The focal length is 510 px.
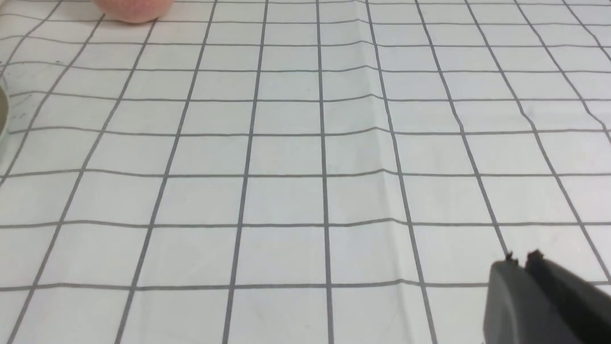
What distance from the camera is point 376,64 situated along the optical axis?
414mm

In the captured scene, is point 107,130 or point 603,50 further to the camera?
point 603,50

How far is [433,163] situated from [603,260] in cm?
10.8

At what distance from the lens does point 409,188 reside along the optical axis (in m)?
0.31

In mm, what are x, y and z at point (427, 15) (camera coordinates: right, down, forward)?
(115, -147, 482)

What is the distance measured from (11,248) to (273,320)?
146 millimetres

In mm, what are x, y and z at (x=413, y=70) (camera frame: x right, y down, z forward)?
(86, -81, 408)

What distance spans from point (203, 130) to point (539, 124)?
9.11 inches

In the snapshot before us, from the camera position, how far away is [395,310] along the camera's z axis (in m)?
0.25

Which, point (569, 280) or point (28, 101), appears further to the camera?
point (28, 101)

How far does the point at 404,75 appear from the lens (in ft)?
1.32

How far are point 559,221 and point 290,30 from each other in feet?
0.91

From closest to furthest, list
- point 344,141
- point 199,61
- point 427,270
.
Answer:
point 427,270, point 344,141, point 199,61

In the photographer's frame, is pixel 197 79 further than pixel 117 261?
Yes

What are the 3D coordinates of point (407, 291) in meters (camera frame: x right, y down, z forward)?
(0.051, 0.059, 0.253)

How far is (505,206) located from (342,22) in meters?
0.25

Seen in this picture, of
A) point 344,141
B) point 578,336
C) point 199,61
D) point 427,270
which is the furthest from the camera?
point 199,61

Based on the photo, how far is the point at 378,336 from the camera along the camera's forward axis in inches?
9.27

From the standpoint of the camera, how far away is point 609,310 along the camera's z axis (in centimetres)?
9.0

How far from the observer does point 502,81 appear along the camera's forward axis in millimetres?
396

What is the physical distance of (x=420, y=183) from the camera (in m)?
0.31

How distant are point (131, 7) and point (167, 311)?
0.950 feet

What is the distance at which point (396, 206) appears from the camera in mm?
296
